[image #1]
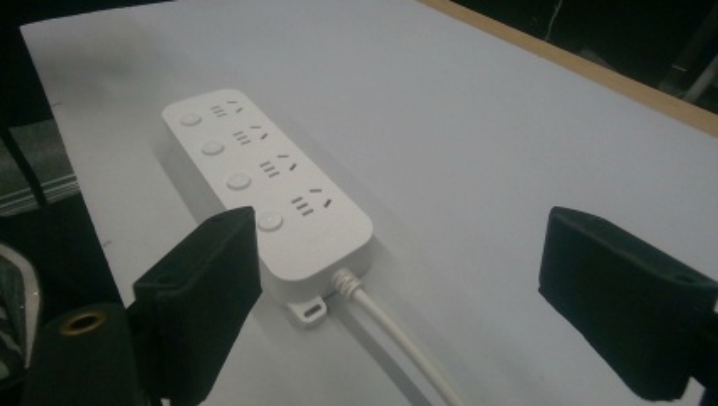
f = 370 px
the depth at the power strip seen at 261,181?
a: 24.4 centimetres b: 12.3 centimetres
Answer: a
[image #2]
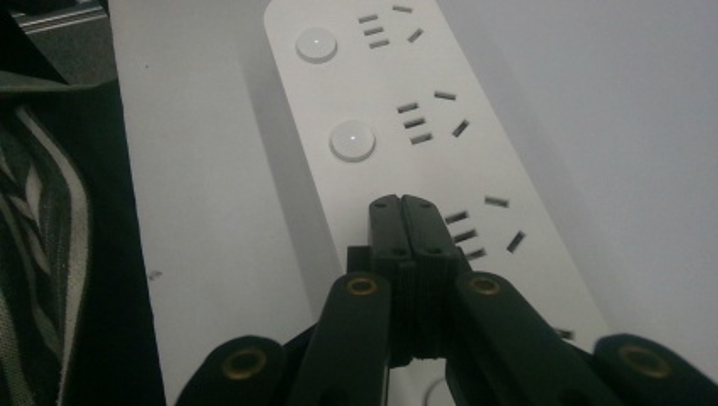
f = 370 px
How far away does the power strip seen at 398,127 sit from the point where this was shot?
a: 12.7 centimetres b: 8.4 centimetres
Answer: a
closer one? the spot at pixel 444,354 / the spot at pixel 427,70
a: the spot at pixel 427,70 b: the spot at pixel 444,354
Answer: b
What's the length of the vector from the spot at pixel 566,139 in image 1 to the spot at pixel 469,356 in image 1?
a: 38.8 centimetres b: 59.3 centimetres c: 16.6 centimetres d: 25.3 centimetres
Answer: d
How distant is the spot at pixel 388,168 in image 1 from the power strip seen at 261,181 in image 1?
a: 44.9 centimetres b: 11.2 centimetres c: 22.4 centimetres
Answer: b
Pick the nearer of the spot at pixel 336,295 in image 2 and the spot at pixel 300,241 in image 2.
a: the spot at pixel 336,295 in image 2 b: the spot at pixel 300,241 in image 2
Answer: a
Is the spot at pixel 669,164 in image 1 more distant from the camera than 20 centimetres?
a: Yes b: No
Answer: a
